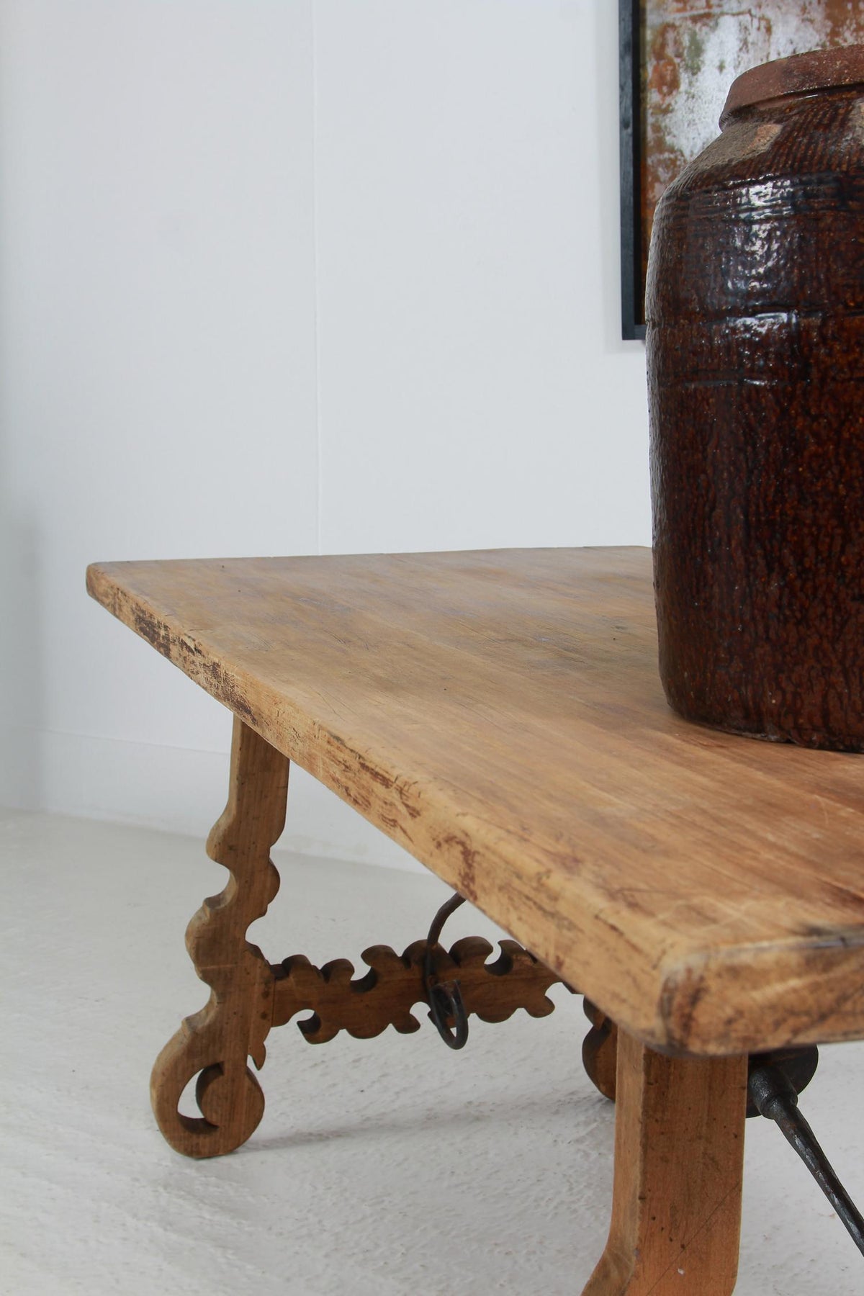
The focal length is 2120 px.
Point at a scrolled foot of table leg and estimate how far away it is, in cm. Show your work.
Position in the image: (228, 965)
Edge pixels: (201, 1156), (259, 736)
Size in the image = √((259 - 201)² + (1156 - 736)²) = 424 px
Real size ≈ 42.0 cm
Depth = focal length · real size / size in the image = 2120 · 42.0 / 424 = 210.0 cm
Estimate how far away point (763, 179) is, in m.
1.211
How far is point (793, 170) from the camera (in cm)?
120.4
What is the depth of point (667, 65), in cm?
269.4
